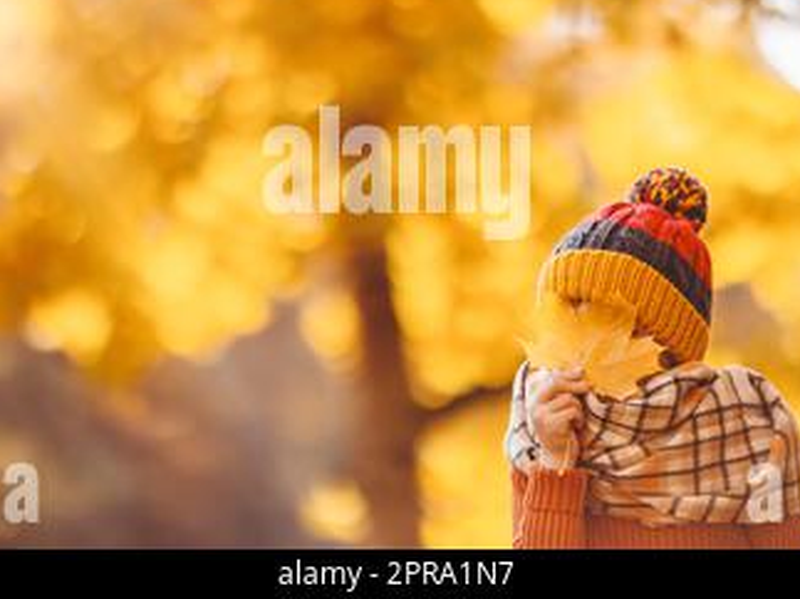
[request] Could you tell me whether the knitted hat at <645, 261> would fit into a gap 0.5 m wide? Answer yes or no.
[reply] yes
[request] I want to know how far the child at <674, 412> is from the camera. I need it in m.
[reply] 2.49 m
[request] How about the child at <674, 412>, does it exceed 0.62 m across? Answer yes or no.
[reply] no
